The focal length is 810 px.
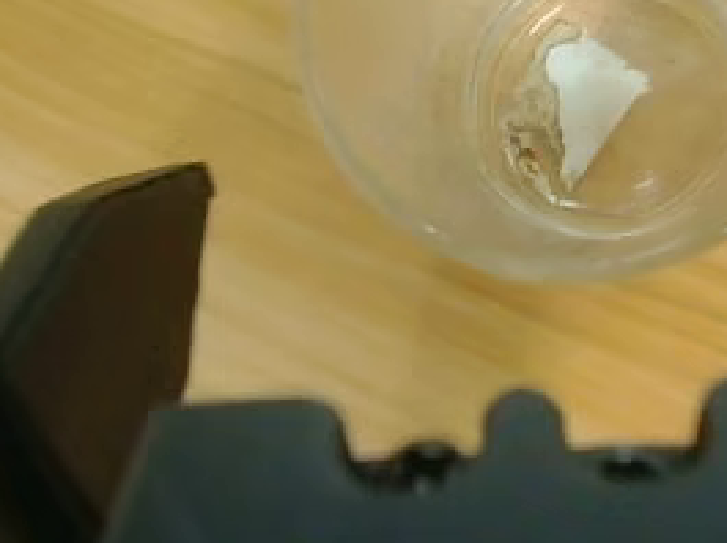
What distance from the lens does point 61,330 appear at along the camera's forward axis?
89 mm

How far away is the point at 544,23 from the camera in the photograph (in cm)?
17.2

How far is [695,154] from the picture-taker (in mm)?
163

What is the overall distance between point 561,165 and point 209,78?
9.2cm

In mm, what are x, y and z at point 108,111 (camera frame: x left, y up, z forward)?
(64, 41, 222)

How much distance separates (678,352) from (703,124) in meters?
0.05

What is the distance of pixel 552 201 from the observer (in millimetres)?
171

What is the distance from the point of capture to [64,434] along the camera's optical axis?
8.8cm

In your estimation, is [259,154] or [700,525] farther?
[259,154]

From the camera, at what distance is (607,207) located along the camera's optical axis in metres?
0.17

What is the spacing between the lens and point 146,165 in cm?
21.8

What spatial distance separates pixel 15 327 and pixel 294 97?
0.13 meters

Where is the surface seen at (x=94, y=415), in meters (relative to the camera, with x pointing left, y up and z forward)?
(0.028, -0.015, 0.094)

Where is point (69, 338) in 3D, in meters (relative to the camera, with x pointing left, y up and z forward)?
(0.029, -0.007, 0.090)

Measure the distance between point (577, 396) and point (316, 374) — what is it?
0.206 feet

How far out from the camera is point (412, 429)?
19.3cm

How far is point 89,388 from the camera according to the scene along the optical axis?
0.09m

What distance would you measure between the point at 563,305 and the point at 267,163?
0.264ft

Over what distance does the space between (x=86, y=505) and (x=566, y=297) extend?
11.6cm
